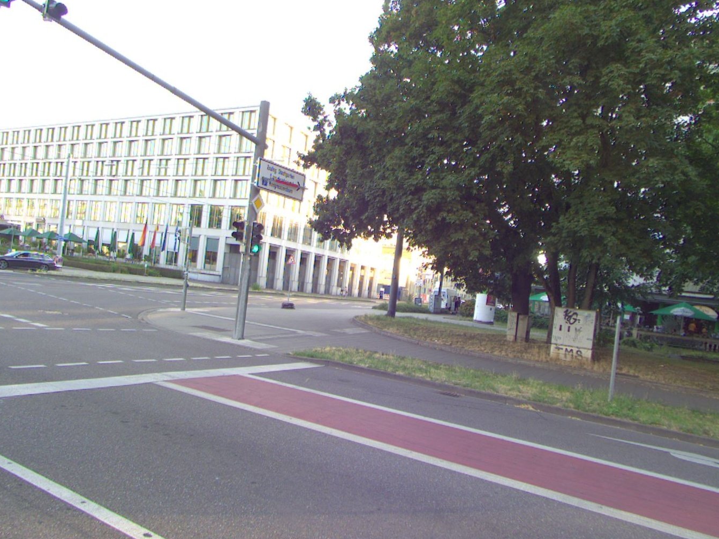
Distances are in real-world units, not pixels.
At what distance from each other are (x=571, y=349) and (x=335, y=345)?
277 inches

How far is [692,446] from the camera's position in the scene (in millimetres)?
8324

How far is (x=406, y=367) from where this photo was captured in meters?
12.6

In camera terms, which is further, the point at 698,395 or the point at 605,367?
the point at 605,367

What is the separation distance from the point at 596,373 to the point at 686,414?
4080mm

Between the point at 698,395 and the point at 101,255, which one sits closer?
the point at 698,395

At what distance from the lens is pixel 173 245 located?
74596 millimetres

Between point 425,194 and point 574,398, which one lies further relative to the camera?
point 425,194

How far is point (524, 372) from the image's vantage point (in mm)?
14150

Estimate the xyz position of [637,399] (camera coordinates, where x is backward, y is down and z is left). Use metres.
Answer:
(-11.50, 2.67, -5.94)

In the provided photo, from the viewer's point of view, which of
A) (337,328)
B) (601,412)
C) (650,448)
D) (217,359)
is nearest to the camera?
(650,448)

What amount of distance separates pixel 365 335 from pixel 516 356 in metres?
5.29

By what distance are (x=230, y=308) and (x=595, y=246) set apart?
56.6ft

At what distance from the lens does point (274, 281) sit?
74.5 metres

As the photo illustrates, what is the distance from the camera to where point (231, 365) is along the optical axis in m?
10.0

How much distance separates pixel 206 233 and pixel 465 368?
63.5 meters

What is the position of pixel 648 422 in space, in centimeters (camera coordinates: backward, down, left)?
(-909, 250, -489)

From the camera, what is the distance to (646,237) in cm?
1318

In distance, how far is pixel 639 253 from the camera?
1291cm

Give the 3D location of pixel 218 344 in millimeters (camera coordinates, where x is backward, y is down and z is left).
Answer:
(-13374, 1854, 3638)

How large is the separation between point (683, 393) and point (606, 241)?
457 centimetres

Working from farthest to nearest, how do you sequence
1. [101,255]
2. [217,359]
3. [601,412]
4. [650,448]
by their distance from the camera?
[101,255]
[217,359]
[601,412]
[650,448]

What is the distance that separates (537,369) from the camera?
1503 cm
